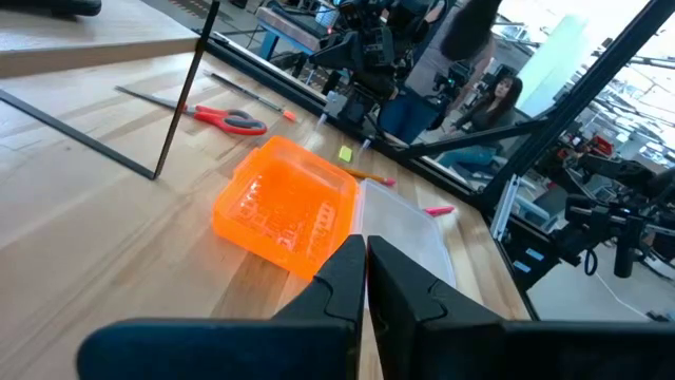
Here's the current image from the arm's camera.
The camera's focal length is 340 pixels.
Side offset from my fingertips to the scissors? Round it. Tell me briefly. -> Close to 16 cm left.
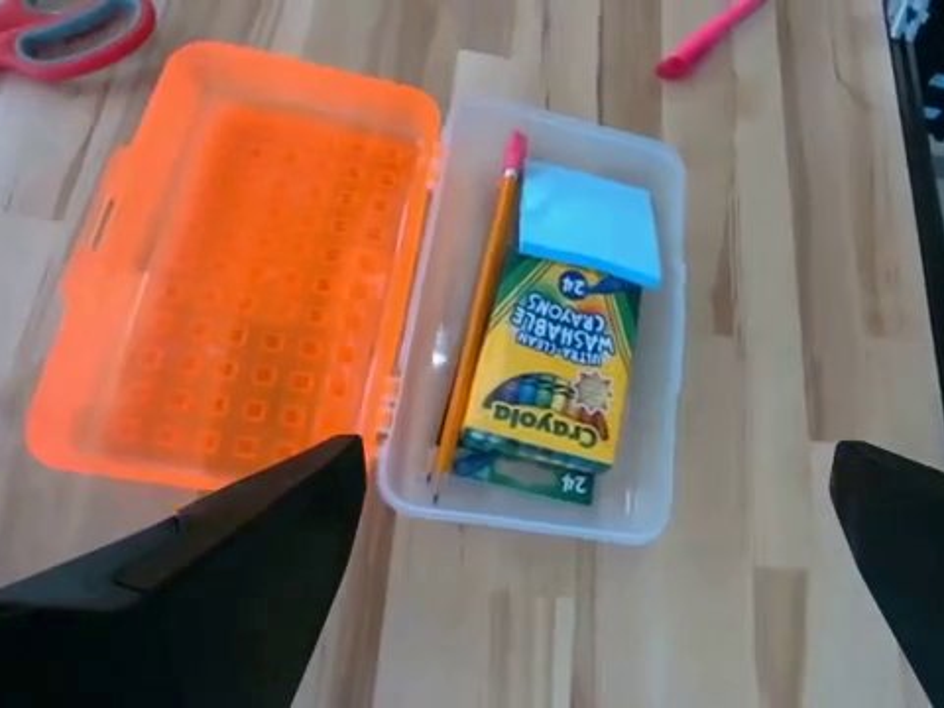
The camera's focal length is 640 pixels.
Side offset from my fingertips to the pencil? Round it. Tell me briefly. -> Close to 3 cm left.
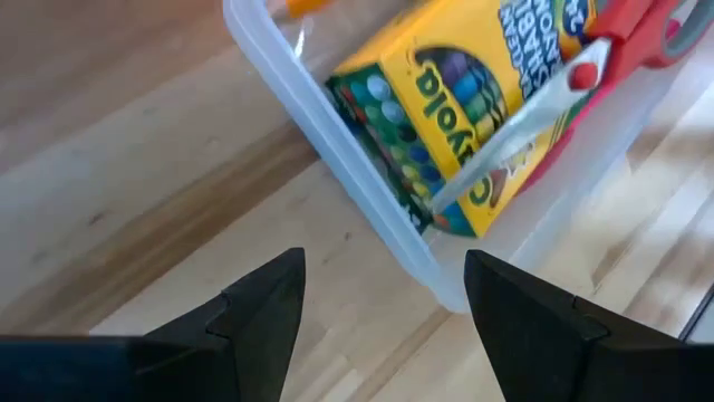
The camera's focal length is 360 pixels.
Side offset from my fingertips to the yellow-green crayon pack? Round it. Tell me briefly. -> Close to 2 cm right.
